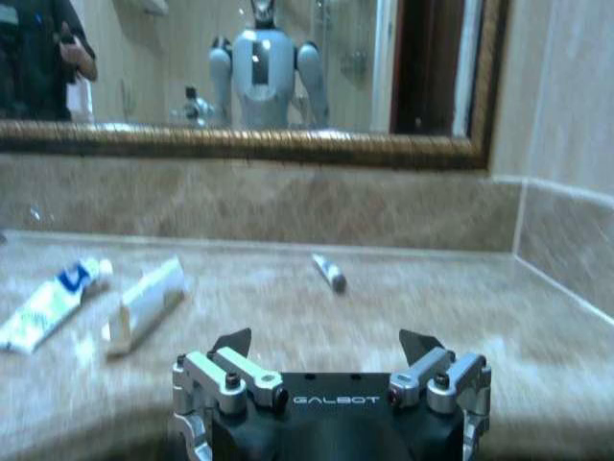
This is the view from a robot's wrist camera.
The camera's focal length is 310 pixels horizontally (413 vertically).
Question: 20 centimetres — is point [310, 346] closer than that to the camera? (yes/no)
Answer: No.

